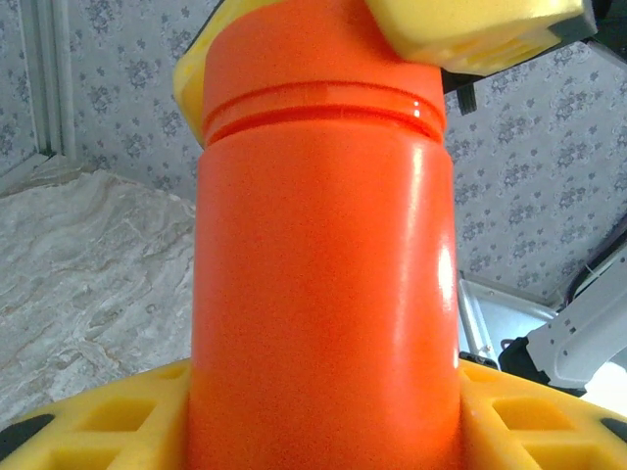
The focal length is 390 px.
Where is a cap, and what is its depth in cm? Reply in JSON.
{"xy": [313, 58], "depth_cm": 5.9}
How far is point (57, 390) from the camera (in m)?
0.38
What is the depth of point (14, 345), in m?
0.40
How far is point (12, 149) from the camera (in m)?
0.59
